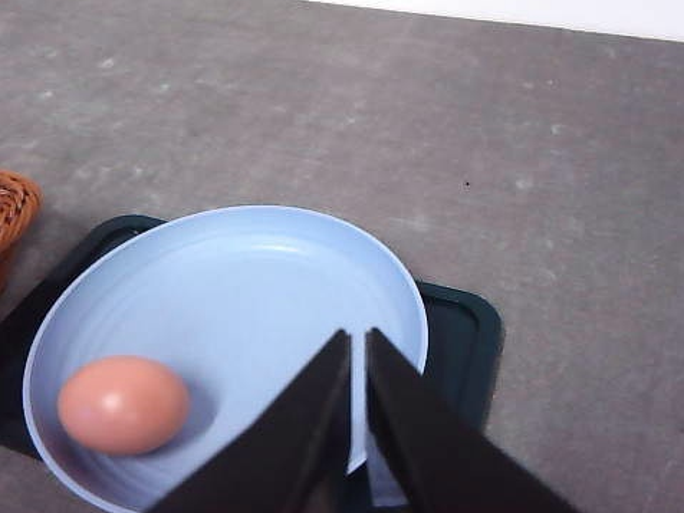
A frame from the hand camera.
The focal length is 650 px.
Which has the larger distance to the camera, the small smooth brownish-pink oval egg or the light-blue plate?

The light-blue plate is further.

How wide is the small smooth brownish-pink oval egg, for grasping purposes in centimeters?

5.6 centimetres

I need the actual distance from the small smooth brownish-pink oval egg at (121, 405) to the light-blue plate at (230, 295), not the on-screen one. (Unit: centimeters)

Looks like 10.9 centimetres.

